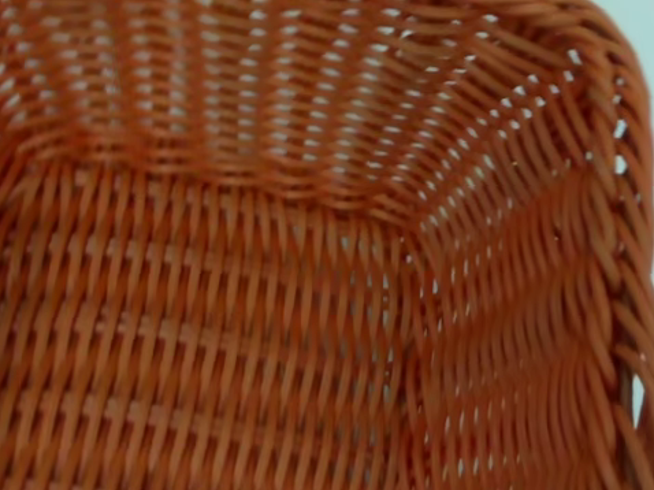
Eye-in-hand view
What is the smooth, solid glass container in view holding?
It's woven wicker, not glass, and looks empty
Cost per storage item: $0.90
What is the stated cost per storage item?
The stated cost is $0.90 per storage item.
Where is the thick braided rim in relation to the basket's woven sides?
Along their top edge
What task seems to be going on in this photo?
Looking into a woven basket
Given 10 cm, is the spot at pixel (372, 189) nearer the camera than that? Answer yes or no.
no
